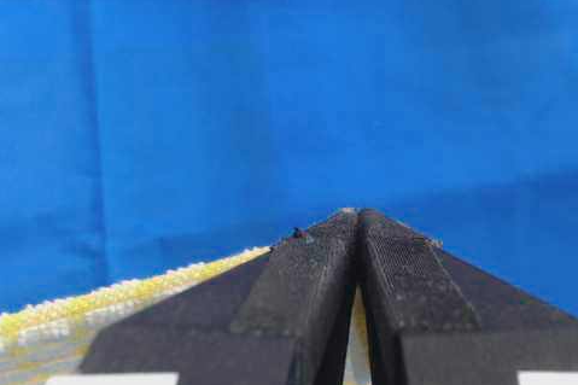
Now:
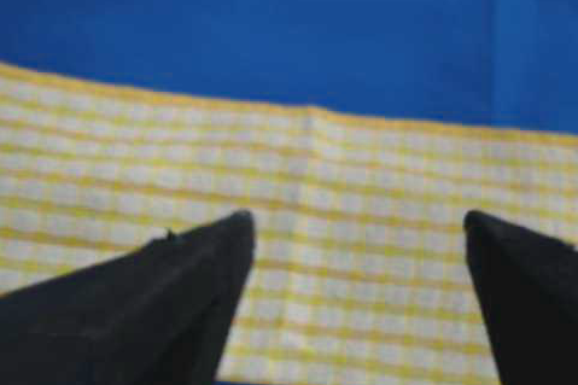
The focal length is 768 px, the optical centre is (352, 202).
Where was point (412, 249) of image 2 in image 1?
out of view
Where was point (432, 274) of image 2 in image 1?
out of view
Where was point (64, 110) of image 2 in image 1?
out of view
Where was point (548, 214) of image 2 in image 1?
out of view
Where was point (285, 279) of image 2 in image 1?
out of view
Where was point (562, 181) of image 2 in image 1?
out of view
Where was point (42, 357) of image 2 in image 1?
on the gripper
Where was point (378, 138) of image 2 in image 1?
out of view
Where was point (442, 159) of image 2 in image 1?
out of view
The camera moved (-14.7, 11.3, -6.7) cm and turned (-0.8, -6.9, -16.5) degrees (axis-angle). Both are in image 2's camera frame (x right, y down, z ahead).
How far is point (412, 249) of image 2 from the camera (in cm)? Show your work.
In image 1: out of view, so can't triangulate
Depth ~ 33.2 cm
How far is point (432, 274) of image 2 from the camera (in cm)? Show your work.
In image 1: out of view, so can't triangulate
Depth ~ 32.9 cm
